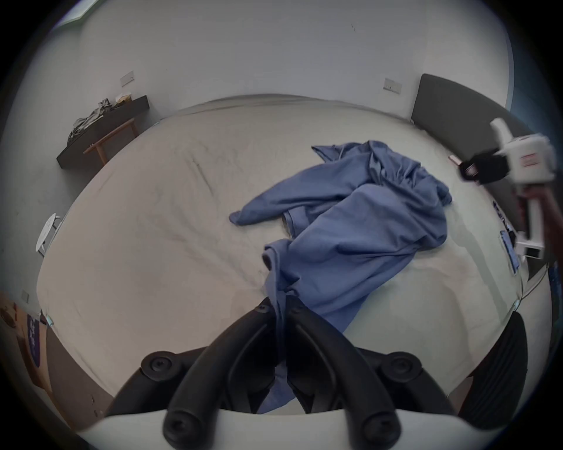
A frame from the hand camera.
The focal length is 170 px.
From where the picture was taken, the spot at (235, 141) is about 43 cm away.
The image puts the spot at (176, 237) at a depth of 22 cm.
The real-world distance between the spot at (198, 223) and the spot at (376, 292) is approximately 27 cm.
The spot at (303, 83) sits 91 cm from the camera.
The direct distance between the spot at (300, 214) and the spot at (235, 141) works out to 34 cm.
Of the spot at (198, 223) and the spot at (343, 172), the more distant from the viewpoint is the spot at (343, 172).
